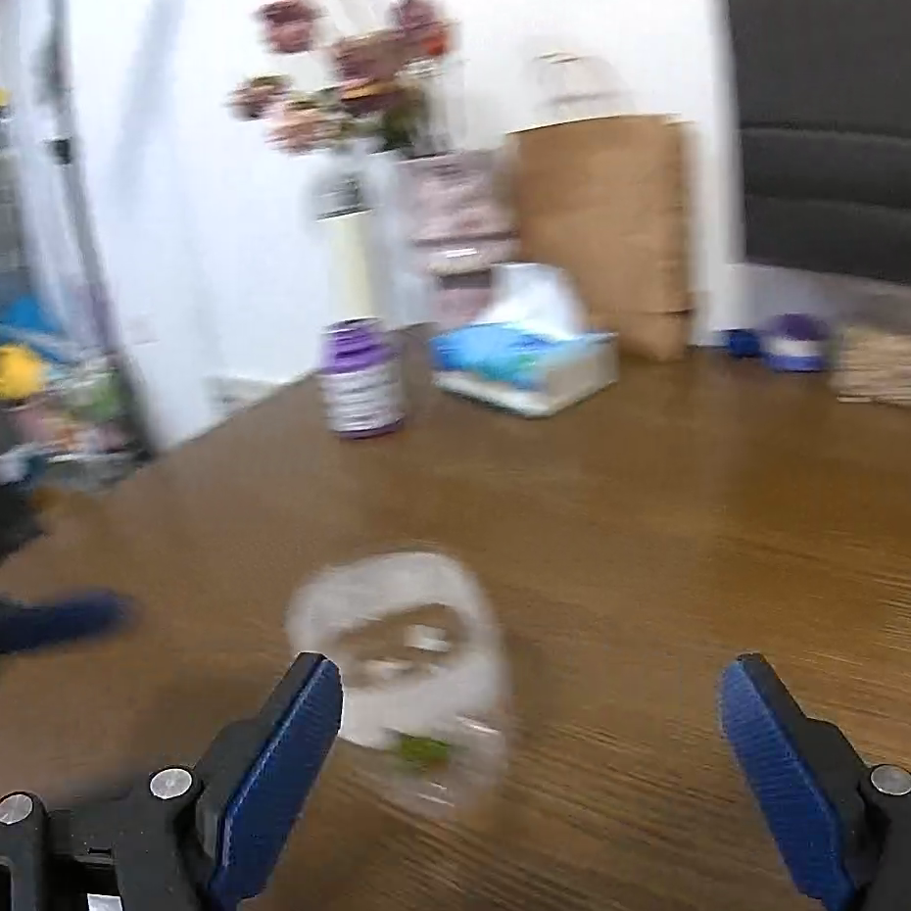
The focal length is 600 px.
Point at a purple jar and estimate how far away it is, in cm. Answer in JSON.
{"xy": [363, 400], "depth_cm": 50.8}
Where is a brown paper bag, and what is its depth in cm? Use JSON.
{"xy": [598, 187], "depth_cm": 58.3}
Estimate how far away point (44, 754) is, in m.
0.232
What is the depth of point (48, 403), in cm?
158.6
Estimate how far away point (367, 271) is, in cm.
66.3
